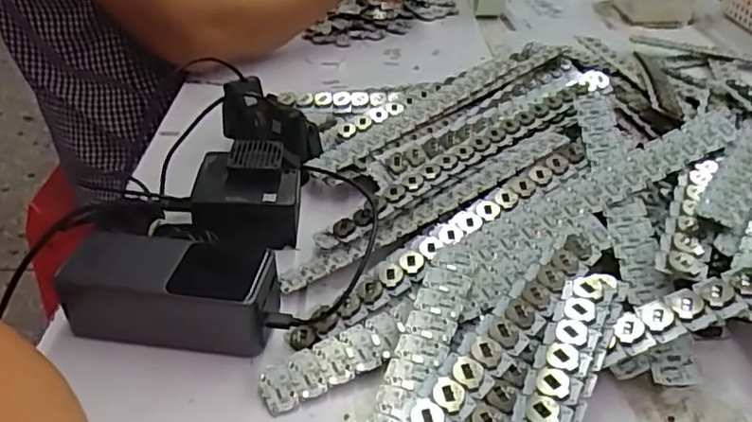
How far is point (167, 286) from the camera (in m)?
0.371
